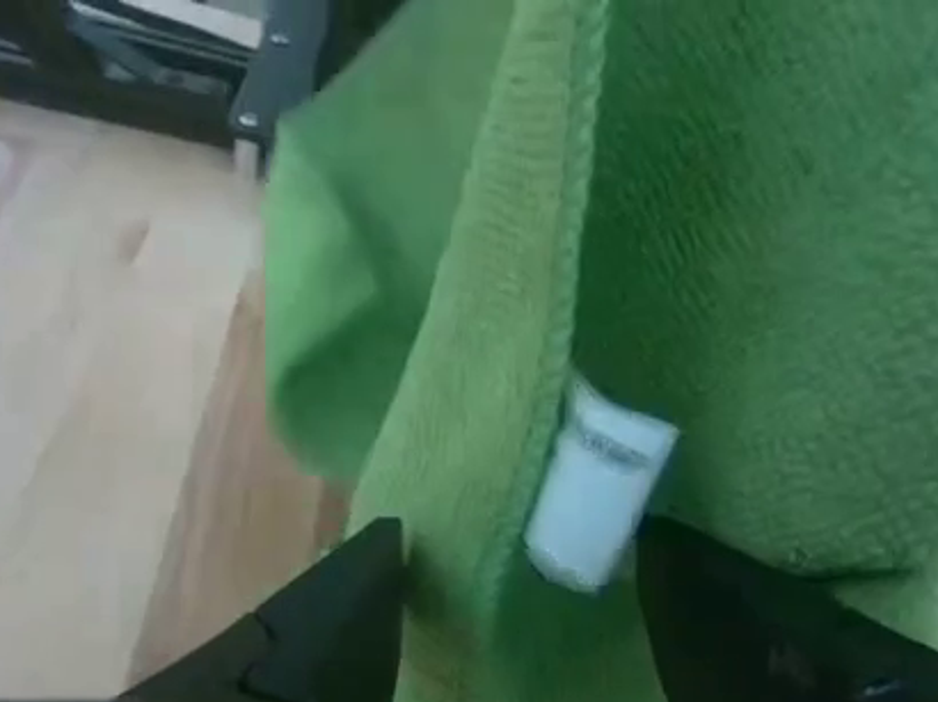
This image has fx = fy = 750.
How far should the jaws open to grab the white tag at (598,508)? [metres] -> Roughly 0.012 m.
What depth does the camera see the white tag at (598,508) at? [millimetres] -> Roughly 87 mm from the viewpoint.
